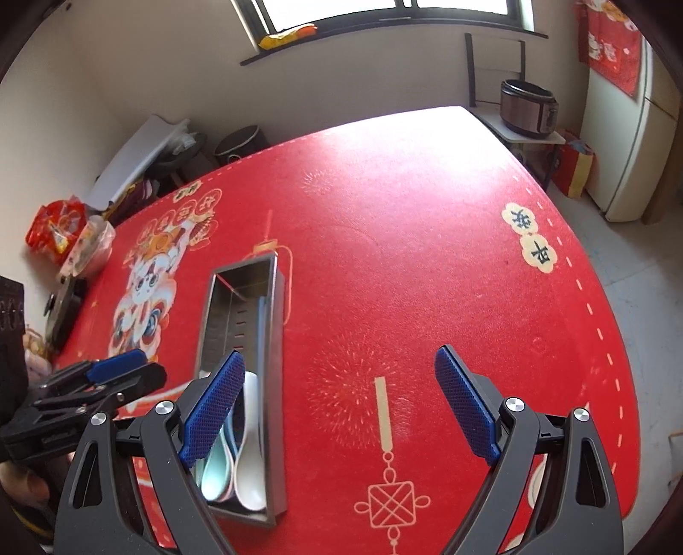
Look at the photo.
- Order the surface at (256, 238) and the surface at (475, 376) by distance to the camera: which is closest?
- The surface at (475, 376) is the nearer one.
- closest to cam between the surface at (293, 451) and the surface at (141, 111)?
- That's the surface at (293, 451).
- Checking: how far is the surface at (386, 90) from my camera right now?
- Roughly 976 mm from the viewpoint.
